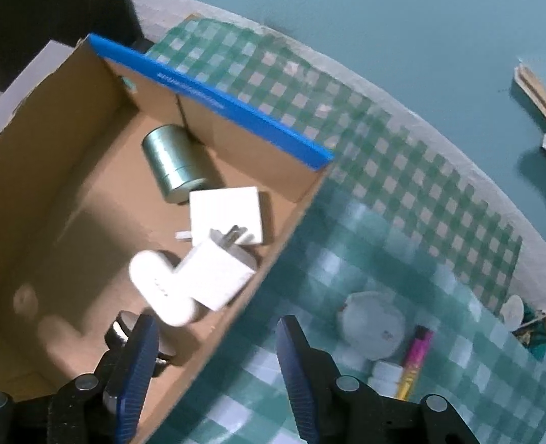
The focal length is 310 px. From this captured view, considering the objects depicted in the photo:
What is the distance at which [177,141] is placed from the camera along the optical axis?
25.8 cm

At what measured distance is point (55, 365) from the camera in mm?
232

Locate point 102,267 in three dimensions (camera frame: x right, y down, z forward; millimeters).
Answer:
(-161, 42, 262)

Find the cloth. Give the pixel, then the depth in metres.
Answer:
(272, 416), 0.254 metres

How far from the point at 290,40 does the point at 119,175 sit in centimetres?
62.3

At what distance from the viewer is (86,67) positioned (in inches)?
8.51

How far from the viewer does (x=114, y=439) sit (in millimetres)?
54

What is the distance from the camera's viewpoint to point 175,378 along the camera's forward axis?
0.25 meters

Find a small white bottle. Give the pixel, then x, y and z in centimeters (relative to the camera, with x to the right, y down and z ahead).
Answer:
[385,374], at (10.9, 13.6, 25.2)

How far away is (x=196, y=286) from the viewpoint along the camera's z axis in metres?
0.24

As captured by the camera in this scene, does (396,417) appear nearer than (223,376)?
Yes

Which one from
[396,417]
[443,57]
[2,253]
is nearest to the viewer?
[396,417]

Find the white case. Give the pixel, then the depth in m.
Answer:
(161, 293), 0.239 m

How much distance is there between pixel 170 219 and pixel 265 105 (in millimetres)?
518

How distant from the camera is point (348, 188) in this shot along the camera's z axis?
663 mm

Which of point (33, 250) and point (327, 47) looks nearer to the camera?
point (33, 250)

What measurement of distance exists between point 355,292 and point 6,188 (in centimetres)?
33.9

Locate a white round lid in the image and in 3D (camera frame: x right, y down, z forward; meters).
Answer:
(372, 326), at (0.094, 0.092, 0.265)

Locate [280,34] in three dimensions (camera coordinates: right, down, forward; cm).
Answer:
(3.9, -47.7, 69.9)

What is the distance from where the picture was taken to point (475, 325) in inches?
11.77

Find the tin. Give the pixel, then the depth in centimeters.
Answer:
(177,166), 25.2 centimeters

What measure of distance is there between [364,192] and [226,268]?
51.1 centimetres
